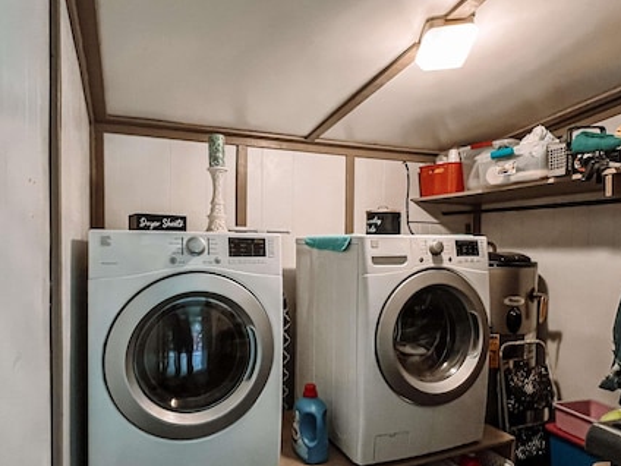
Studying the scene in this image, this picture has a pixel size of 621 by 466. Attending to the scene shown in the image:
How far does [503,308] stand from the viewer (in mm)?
2199

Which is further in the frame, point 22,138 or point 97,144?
point 97,144

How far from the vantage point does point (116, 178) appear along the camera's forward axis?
2.25 m

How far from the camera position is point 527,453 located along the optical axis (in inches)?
81.9

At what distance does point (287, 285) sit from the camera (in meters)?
2.51

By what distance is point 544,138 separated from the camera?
6.96ft

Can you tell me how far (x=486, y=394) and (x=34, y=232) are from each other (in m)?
2.03

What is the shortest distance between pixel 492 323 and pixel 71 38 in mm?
2153

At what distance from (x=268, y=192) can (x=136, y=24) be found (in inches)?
48.6

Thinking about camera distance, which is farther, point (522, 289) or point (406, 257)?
point (522, 289)

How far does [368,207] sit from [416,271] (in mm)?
1152

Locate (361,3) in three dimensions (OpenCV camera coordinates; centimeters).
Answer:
(16, -70, 140)

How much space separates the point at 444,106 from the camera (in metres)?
2.27

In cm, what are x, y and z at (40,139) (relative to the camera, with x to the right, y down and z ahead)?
(-55, -18, 87)

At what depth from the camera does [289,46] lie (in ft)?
5.39

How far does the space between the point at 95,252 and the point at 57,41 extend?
23.7 inches

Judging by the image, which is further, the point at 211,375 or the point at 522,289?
the point at 522,289

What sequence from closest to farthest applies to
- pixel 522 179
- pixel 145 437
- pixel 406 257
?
pixel 145 437 → pixel 406 257 → pixel 522 179

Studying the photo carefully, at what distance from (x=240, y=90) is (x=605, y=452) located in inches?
72.5

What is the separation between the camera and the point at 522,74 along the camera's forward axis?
1943 mm

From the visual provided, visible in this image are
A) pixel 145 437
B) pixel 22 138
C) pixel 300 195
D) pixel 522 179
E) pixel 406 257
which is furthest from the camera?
pixel 300 195

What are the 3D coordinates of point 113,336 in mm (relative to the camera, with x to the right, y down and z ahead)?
(-635, 336, 1306)

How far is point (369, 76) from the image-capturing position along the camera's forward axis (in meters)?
1.90
